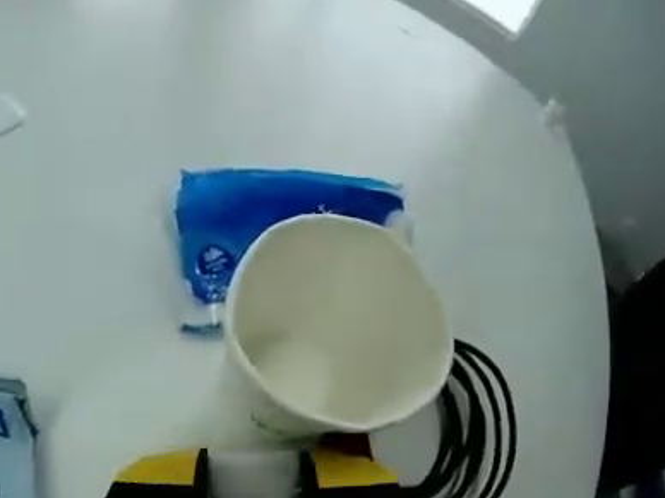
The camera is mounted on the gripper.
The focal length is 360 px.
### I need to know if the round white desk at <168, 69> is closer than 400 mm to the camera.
Yep.

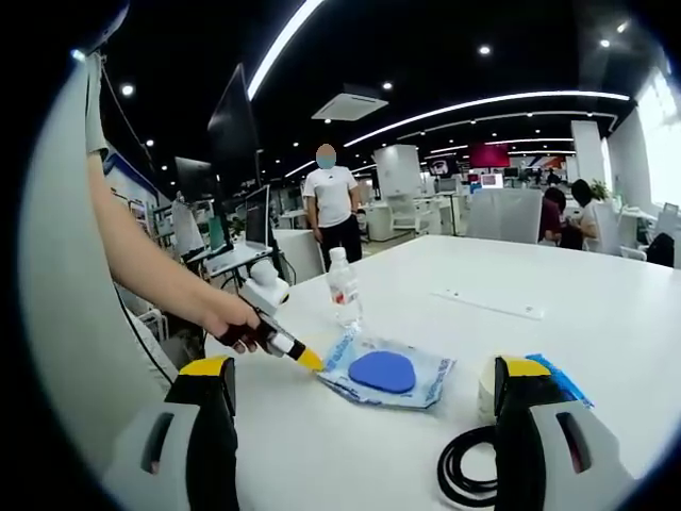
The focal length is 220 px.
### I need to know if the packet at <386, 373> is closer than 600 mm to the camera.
Yep.

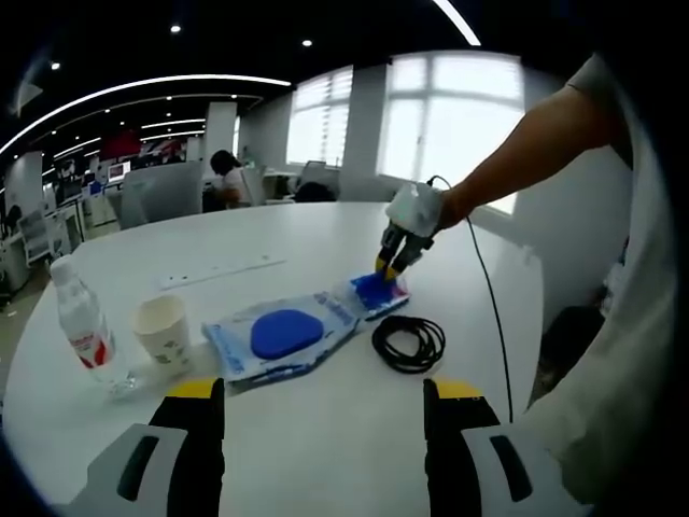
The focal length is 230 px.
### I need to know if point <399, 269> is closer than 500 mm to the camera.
Yep.

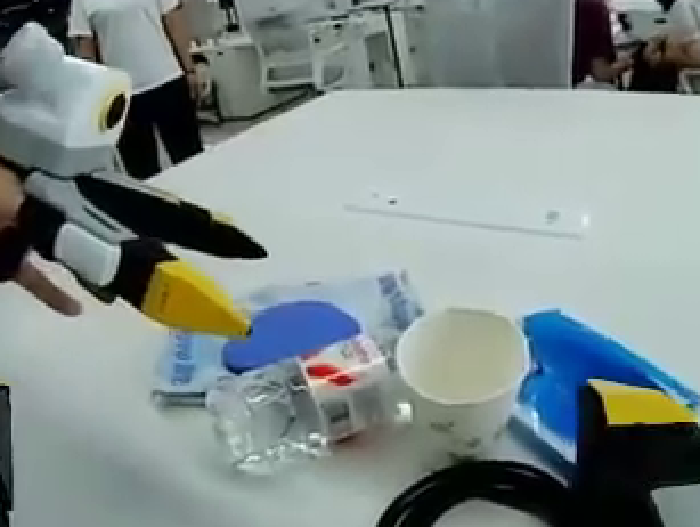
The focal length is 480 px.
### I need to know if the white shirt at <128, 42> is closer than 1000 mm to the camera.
Nope.

